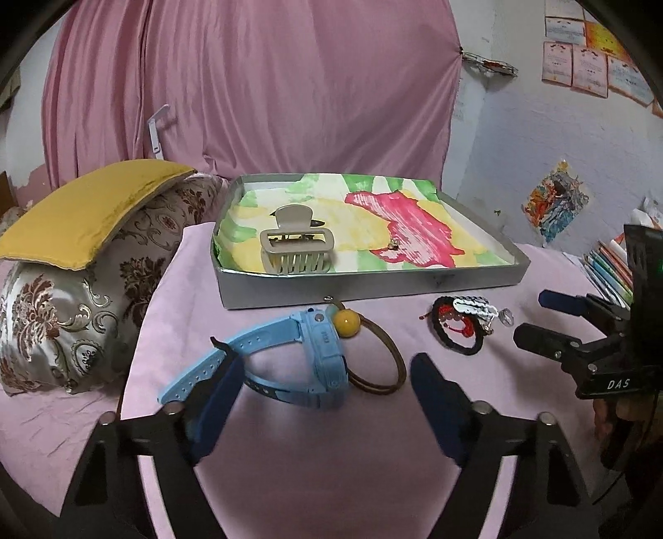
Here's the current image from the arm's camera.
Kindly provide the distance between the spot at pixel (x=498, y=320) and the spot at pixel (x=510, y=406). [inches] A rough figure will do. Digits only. 4
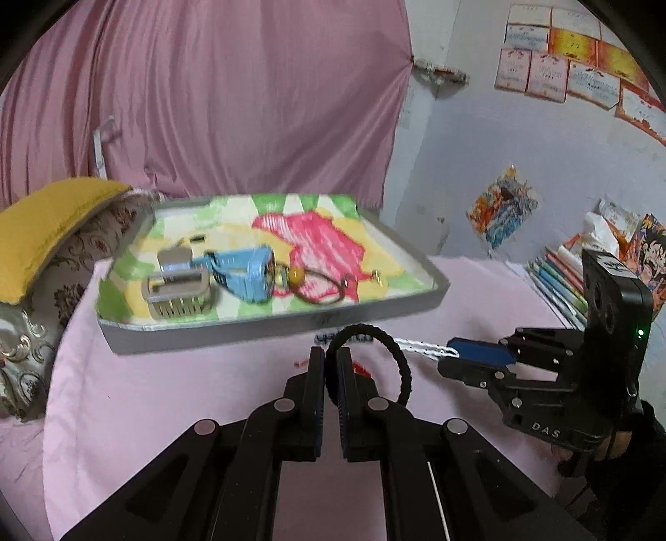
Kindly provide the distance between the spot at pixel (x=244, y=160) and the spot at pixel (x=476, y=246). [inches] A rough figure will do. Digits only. 46
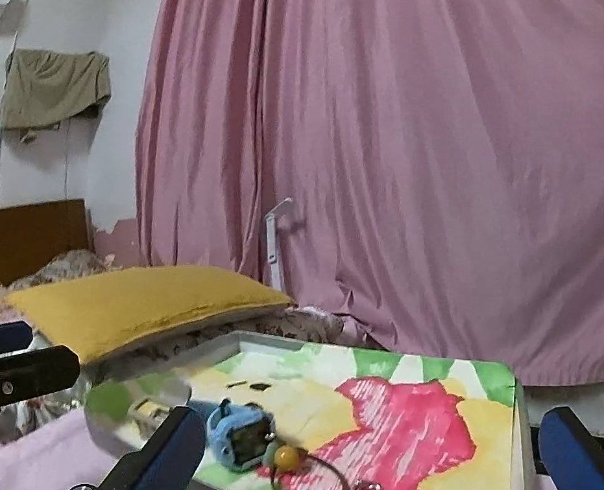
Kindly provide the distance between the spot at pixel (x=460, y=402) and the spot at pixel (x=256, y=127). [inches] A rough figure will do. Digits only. 55
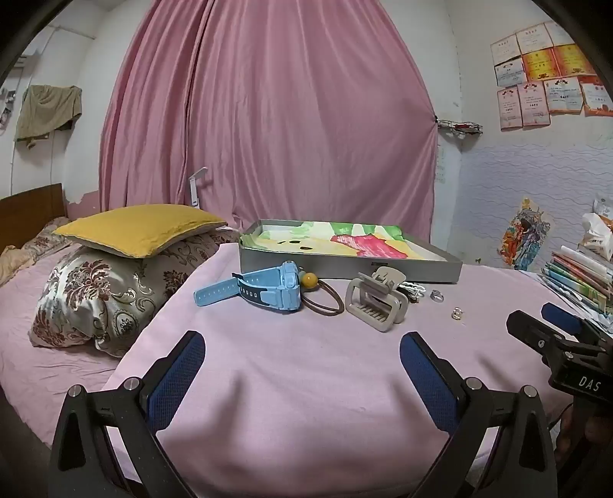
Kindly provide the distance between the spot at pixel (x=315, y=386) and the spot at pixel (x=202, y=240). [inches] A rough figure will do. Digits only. 30
